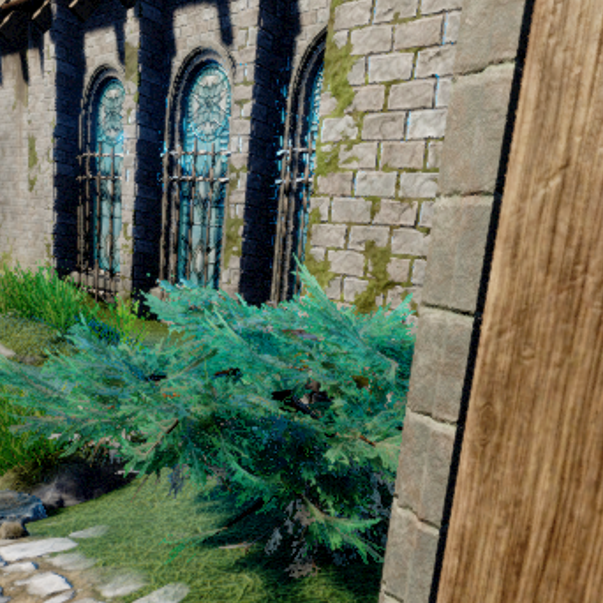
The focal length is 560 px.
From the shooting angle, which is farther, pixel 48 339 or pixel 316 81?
pixel 316 81

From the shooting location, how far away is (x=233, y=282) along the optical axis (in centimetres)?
930

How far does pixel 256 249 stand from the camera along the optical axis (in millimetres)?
9375

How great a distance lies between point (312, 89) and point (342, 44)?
183 inches

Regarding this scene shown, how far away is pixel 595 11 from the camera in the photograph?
67 cm

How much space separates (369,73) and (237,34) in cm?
641

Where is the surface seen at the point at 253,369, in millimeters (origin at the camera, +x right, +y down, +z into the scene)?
(-234, 363, 2950)

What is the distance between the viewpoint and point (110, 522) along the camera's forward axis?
3488 mm

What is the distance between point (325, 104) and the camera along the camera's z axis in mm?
4595

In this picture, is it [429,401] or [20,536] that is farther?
[20,536]

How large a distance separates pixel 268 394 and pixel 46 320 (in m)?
5.67

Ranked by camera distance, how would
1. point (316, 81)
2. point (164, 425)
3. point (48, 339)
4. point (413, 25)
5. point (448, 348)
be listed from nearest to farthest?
point (448, 348), point (164, 425), point (413, 25), point (48, 339), point (316, 81)

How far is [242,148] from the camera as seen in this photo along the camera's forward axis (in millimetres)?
9219

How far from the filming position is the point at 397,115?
410 cm

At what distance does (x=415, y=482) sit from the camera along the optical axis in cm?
95

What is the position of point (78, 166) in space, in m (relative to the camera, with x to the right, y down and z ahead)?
(-4.55, -2.67, 13.55)

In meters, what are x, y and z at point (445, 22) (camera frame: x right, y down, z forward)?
(0.95, -1.74, 3.88)

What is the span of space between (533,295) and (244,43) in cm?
933

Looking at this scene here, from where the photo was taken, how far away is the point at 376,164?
4.21 meters

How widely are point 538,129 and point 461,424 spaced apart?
45cm

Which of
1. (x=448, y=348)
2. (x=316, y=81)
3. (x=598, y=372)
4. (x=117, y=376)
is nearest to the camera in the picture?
(x=598, y=372)

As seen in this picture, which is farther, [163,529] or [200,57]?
[200,57]

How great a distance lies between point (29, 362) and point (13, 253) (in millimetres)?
9853
